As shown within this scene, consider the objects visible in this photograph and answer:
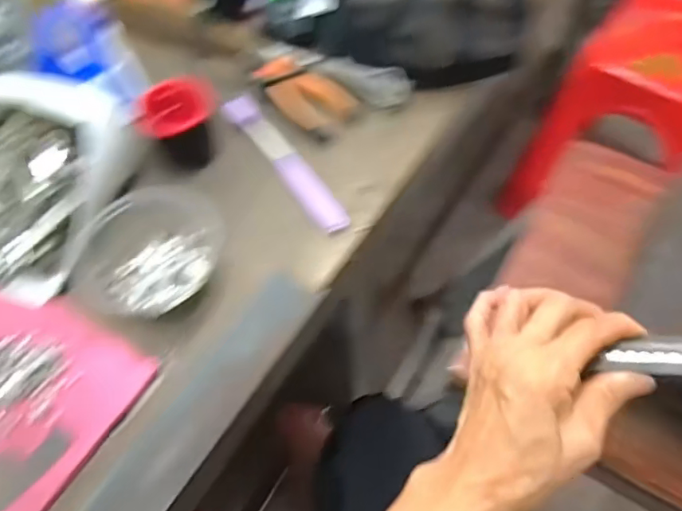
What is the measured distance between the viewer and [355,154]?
522 mm

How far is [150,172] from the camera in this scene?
51.5 cm

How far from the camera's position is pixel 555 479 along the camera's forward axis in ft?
0.902

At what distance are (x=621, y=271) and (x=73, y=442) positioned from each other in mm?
448

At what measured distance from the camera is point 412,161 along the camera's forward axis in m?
0.517

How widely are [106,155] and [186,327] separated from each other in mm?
162

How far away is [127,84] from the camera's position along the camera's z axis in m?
0.561

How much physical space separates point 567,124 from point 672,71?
0.674 feet

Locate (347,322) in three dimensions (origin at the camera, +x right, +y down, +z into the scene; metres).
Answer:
(0.008, 0.076, 0.604)

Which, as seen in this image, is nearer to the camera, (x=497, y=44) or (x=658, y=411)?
(x=658, y=411)

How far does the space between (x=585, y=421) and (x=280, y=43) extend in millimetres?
483

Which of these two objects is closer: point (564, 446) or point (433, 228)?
point (564, 446)

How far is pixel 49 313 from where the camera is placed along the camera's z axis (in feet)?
1.418

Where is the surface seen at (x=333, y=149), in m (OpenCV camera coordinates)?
(-0.007, -0.104, 0.527)

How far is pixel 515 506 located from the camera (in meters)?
0.277

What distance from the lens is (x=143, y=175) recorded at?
1.674 feet

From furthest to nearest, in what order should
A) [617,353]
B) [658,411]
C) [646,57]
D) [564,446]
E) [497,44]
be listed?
1. [646,57]
2. [497,44]
3. [658,411]
4. [617,353]
5. [564,446]

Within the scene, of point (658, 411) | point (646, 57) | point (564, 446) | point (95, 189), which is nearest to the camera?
point (564, 446)

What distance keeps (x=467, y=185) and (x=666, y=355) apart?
997 mm

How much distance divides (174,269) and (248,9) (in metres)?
0.317

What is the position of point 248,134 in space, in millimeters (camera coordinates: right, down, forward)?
(-92, -120, 531)

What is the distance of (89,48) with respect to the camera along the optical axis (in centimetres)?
54.7

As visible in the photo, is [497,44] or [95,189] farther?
[497,44]
